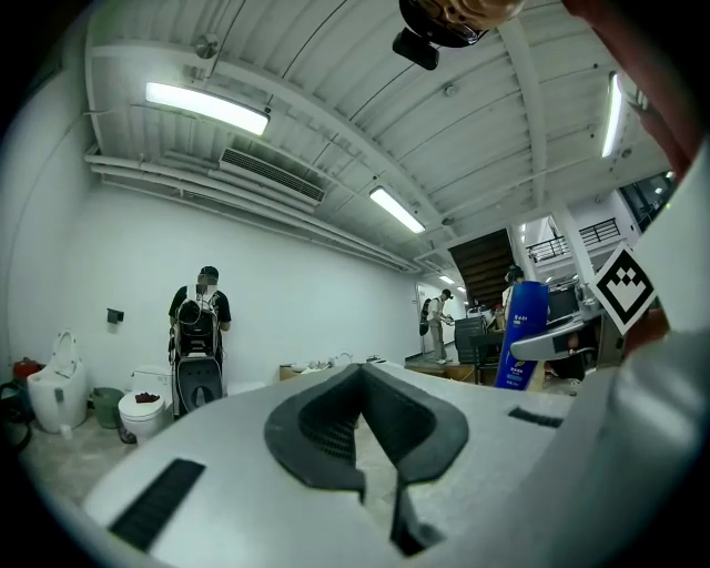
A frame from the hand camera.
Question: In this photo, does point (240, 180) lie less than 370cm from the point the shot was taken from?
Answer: yes

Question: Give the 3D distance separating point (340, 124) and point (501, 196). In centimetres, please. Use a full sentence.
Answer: From point (340, 124) to point (501, 196) it is 275cm.

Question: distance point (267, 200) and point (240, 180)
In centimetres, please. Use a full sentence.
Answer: The 3D distance between point (267, 200) and point (240, 180) comes to 41cm.

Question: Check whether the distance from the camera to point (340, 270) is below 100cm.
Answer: no

